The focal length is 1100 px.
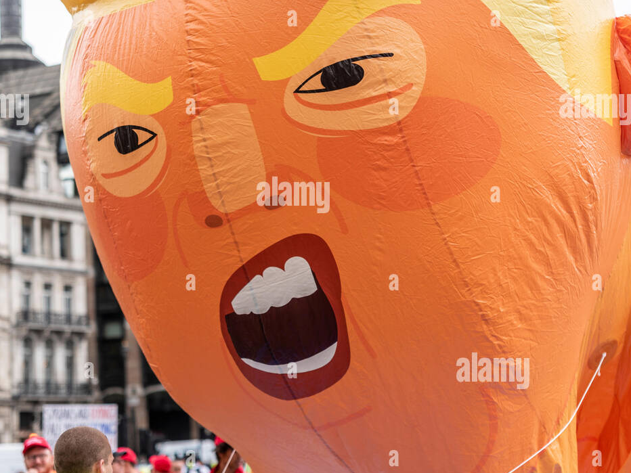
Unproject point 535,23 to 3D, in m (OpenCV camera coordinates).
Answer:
(0.76, -0.73, 3.78)

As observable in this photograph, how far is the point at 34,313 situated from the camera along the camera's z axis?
4029 centimetres

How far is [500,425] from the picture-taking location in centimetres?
385

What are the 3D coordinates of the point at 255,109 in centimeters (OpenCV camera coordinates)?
(-20, -42, 359)

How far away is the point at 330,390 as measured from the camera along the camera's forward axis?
12.5 ft

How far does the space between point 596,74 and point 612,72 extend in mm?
130

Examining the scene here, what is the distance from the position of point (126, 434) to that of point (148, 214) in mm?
37707

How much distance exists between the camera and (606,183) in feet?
13.1

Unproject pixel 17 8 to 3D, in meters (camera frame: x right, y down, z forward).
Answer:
(-11.85, -9.07, 43.22)

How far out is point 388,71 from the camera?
141 inches

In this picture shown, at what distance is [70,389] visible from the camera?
134 ft

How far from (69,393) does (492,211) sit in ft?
127

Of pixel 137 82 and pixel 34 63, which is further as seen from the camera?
pixel 34 63

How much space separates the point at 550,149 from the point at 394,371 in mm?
927

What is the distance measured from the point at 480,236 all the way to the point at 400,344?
45 cm

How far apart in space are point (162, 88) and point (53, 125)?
1582 inches

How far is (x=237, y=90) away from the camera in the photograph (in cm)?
359

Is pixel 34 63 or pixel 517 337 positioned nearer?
pixel 517 337

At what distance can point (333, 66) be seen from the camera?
11.8 feet

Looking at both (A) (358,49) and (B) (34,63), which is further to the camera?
(B) (34,63)

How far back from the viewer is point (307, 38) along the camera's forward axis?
359 cm
